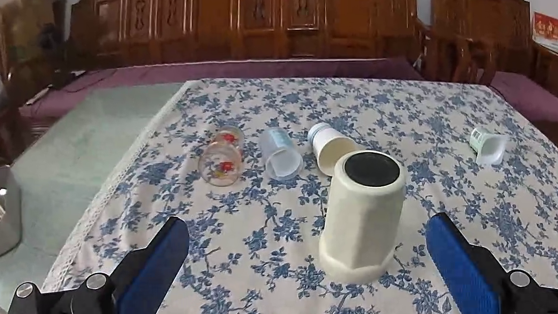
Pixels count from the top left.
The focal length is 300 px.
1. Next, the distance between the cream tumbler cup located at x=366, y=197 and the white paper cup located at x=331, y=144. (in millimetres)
Approximately 208 mm
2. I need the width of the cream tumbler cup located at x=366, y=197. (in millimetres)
Approximately 75 mm
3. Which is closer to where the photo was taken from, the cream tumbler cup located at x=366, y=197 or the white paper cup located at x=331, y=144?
The cream tumbler cup
